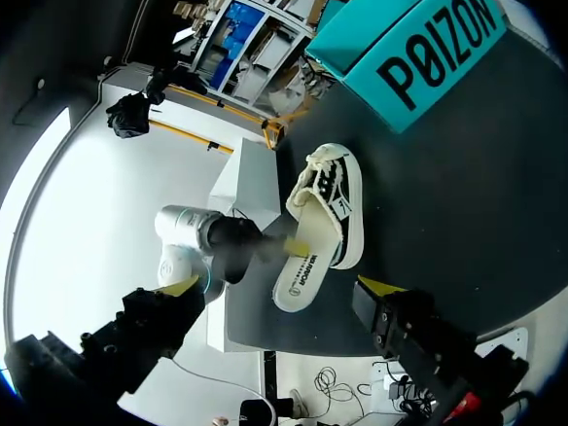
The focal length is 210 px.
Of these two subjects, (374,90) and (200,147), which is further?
(200,147)

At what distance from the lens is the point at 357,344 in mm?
266

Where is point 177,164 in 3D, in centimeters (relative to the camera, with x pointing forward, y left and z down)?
(170.1, 99.9, -45.0)

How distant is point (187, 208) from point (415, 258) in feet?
1.50

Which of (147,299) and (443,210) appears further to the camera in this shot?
(443,210)

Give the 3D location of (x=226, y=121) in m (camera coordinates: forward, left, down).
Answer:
(2.156, 0.674, -1.073)

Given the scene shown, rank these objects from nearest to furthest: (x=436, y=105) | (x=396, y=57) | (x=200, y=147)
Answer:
1. (x=396, y=57)
2. (x=436, y=105)
3. (x=200, y=147)

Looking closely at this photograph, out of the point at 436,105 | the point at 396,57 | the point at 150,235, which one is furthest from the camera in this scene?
the point at 150,235

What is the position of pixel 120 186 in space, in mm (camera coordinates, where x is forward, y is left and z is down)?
(1325, 1398, -222)

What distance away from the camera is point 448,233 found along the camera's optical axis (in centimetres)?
20.3

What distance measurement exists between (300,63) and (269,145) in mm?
1110

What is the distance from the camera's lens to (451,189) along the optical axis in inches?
8.28

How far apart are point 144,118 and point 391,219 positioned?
1.64m

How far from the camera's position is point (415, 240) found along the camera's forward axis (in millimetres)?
245

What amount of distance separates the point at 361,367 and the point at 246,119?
2.68m

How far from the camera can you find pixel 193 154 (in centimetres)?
182.6

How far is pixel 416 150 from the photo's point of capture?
0.892ft

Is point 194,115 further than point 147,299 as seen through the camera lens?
Yes

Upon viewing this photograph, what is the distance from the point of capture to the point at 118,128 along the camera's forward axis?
43.51 inches

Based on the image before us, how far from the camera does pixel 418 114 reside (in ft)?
0.87

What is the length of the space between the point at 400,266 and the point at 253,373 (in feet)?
5.96

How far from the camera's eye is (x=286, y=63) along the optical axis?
2080 millimetres
